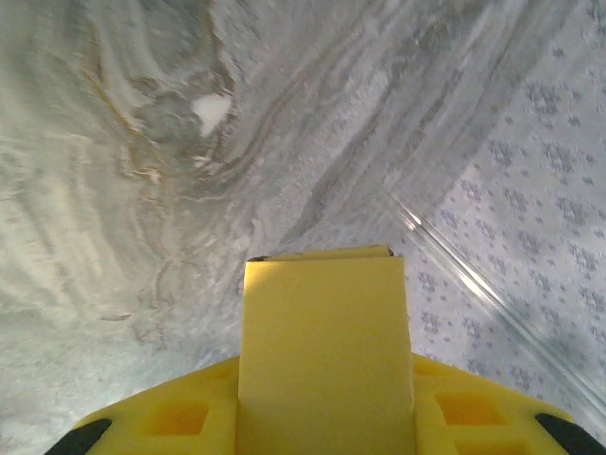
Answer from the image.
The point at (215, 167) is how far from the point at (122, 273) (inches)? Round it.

3 inches.

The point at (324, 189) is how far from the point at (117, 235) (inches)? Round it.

7 inches.

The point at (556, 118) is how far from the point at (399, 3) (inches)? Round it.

16 inches.

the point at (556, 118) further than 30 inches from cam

No.

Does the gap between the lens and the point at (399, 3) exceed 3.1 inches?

Yes.

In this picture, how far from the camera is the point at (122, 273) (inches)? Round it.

8 inches.

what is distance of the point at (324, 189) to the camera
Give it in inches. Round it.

12 inches.

